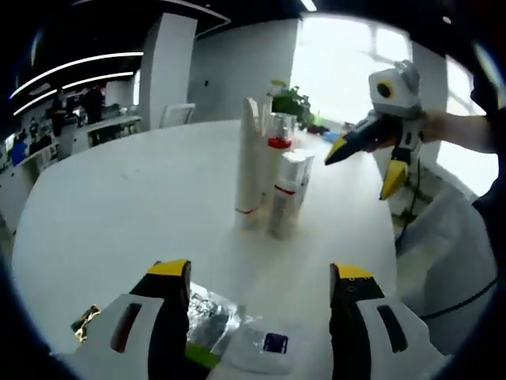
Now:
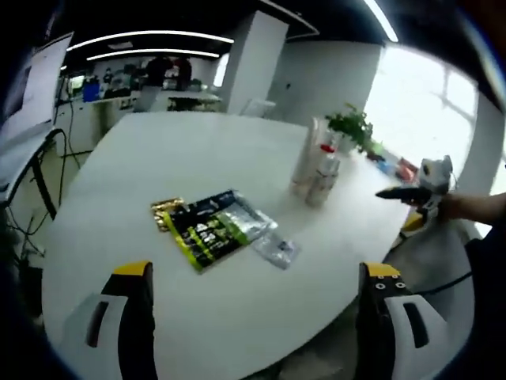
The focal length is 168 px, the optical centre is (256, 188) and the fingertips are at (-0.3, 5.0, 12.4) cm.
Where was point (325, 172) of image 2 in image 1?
[290, 187]
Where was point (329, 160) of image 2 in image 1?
[290, 164]
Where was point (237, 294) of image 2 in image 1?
out of view
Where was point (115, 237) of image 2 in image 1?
out of view
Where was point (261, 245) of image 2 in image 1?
[238, 356]
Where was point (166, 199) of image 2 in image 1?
[88, 307]
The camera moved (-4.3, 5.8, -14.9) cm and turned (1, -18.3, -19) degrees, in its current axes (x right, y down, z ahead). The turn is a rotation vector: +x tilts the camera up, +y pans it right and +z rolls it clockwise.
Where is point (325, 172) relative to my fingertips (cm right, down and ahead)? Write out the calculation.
Same point in image 1: (290, 187)
Lens distortion: small
Corrected for the turn = (290, 187) rotated by (-1, 18.3, 19) degrees = (349, 212)
Shift in y = 212 - 172 = 40 px
Pixels from centre = 212 - 188 = 24 px
Depth = (focal length × move down - pixels from centre × move ahead) / shift = (168 × 5.8 - 24 × (-14.9)) / 40 = (974.4 - (-357.6)) / 40 = 1332 / 40 = 33.3 cm
Right of the camera ≈ 14.5 cm
Down from the camera ≈ -3.3 cm
From the fingertips = (right, down, depth) - fingertips = (14.5, -3.3, 33.3) - (-0.3, 5.0, 12.4) = (14.8, -8.3, 20.9) cm
If I closed now, would that point be between the fingertips? no
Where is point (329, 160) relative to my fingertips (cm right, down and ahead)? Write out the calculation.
Same point in image 1: (290, 164)
Lens distortion: too large to triangulate
Estimated depth ≈ 31.8 cm
Right of the camera ≈ 14.9 cm
Down from the camera ≈ -5.8 cm
From the fingertips = (right, down, depth) - fingertips = (14.9, -5.8, 31.8) - (-0.3, 5.0, 12.4) = (15.2, -10.8, 19.4) cm
If I closed now, would that point be between the fingertips? no
